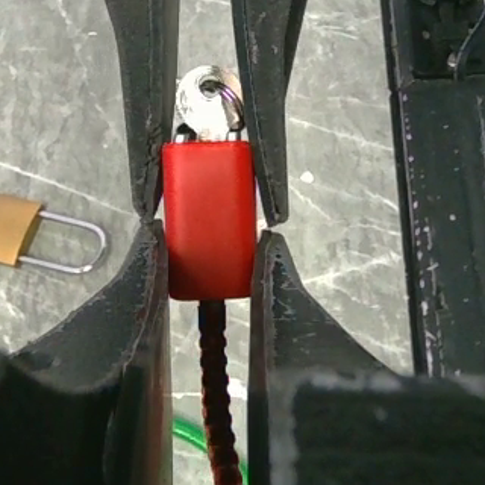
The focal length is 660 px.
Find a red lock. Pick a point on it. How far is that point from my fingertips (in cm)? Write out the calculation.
Where the fingertips would meet: at (226, 244), depth: about 14.9 cm
Red lock: at (212, 223), depth: about 12.5 cm
Ahead = object depth - fingertip depth = 12.5 - 14.9 = -2.4 cm
Right of the fingertips: about -0.2 cm
Down from the fingertips: about -0.7 cm
Distance = sqrt(ahead^2 + right^2 + down^2) = sqrt((-2.4)^2 + (-0.2)^2 + (-0.7)^2) = 2.5 cm
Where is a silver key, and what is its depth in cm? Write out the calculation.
Location: (208, 96)
Edge pixels: (209, 65), (209, 140)
Size in pixels = 140 - 65 = 75 px
Physical size: about 1.5 cm
Distance from the camera = focal length * physical size / size in pixels = 660 * 1.5 / 75 = 13.2 cm
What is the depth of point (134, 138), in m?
0.129
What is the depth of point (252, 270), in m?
0.114
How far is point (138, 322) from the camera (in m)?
0.090
